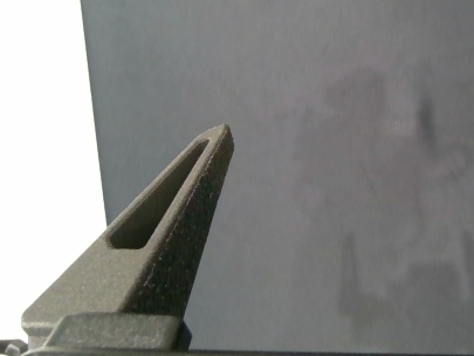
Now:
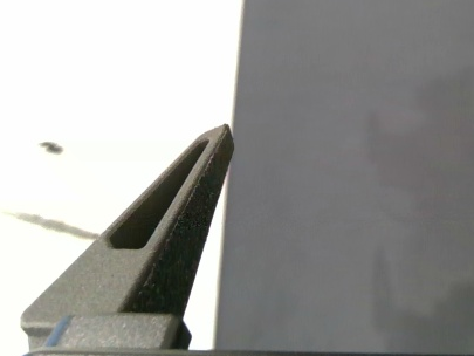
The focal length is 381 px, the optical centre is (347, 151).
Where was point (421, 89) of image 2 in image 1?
[302, 121]
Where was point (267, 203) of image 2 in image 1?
hidden
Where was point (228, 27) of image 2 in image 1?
[86, 91]
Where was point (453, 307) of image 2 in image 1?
[375, 330]
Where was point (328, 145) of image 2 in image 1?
[220, 197]
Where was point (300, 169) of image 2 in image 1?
hidden
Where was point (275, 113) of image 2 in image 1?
[157, 174]
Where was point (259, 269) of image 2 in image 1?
hidden
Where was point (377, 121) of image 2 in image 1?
[264, 161]
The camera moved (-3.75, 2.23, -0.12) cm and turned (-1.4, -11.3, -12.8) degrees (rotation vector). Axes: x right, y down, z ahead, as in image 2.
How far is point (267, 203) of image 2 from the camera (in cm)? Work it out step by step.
Same point in image 1: hidden, so can't triangulate
Depth by eye ≈ 40.5 cm
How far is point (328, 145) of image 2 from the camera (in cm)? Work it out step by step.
Same point in image 1: (220, 197)
Lens distortion: small
Corrected for the turn = (220, 197) rotated by (1.4, 11.3, 12.8) degrees = (293, 166)
Parallax in x = 293 − 328 = -35 px
Pixels from centre = 293 − 347 = -54 px
Depth = (focal length × move right − pixels from centre × move ahead) / parallax = (381 × (-3.75) − (-54) × (-0.12)) / (-35) = (-1428.75 − 6.48) / (-35) = -1435.23 / (-35) = 41.0 cm
